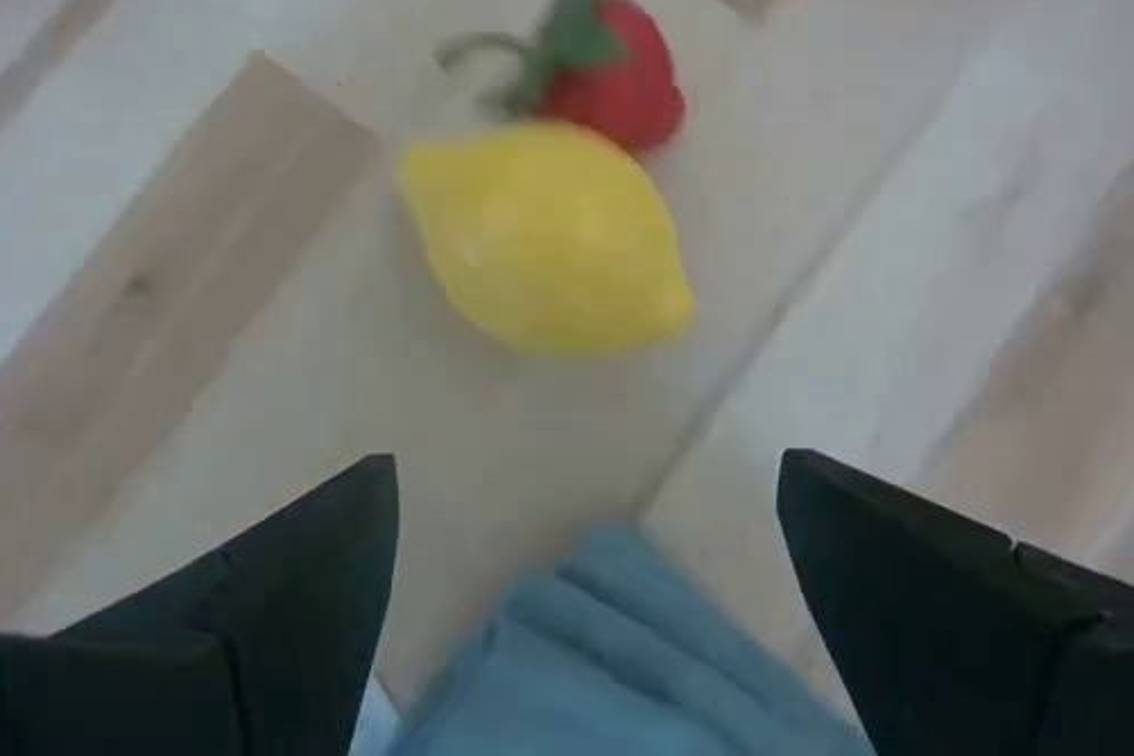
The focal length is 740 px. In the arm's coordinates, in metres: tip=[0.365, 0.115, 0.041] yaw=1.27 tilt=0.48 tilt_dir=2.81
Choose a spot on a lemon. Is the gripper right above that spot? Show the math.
Lemon: pixel (546, 236)
Going straight down, the gripper lands at: (566, 463)
Error right in the image ≈ -0.006 m
Error up in the image ≈ 0.040 m
Image right, in the arm's axes = (cos(yaw), sin(yaw)) = (cos(1.27), sin(1.27)) = (0.296, 0.955)
Image up, in the arm's axes = (-sin(yaw), cos(yaw)) = (-0.955, 0.296)
Move = error right × image right + error up × image up = -0.006 × (0.296, 0.955) + 0.040 × (-0.955, 0.296) = (-0.040, 0.006) m
Target = tip + move = (0.365, 0.115) + (-0.040, 0.006) = (0.325, 0.121) m
Length of the move = √((-0.040)² + 0.006²) = 0.040 m
Lined up (within 0.02 m)? 0.040 ≥ 0.02, so no
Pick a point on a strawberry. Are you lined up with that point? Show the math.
Strawberry: pixel (603, 73)
Going straight down, the gripper lands at: (566, 463)
Error right in the image ≈ 0.005 m
Error up in the image ≈ 0.075 m
Image right, in the arm's axes = (cos(yaw), sin(yaw)) = (cos(1.27), sin(1.27)) = (0.296, 0.955)
Image up, in the arm's axes = (-sin(yaw), cos(yaw)) = (-0.955, 0.296)
Move = error right × image right + error up × image up = 0.005 × (0.296, 0.955) + 0.075 × (-0.955, 0.296) = (-0.070, 0.027) m
Target = tip + move = (0.365, 0.115) + (-0.070, 0.027) = (0.295, 0.142) m
Length of the move = √((-0.070)² + 0.027²) = 0.075 m
Lined up (within 0.02 m)? 0.075 ≥ 0.02, so no
